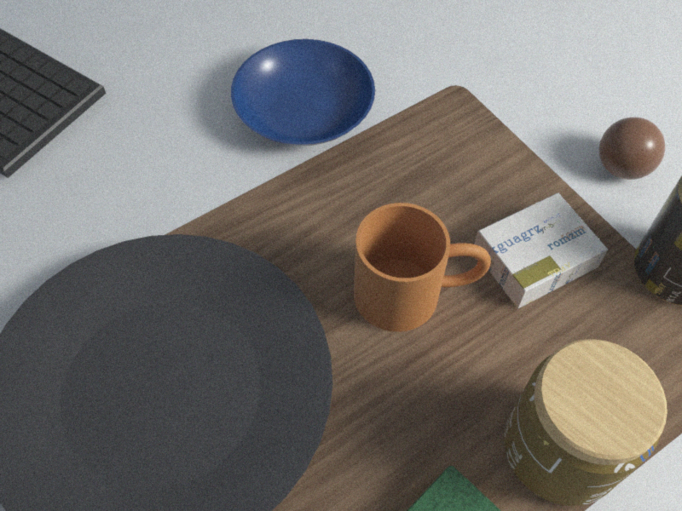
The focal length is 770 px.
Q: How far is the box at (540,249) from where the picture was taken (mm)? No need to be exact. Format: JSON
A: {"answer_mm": 637}
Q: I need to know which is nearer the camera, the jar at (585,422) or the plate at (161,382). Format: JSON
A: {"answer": "jar"}
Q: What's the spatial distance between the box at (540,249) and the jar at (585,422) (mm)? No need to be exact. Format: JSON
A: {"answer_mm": 191}
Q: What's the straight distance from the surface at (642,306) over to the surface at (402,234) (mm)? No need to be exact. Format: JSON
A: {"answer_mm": 211}
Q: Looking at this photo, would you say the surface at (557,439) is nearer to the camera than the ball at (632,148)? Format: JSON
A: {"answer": true}
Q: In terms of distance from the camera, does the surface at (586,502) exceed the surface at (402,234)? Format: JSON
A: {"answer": false}
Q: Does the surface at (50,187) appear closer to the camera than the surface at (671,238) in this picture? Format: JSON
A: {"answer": false}
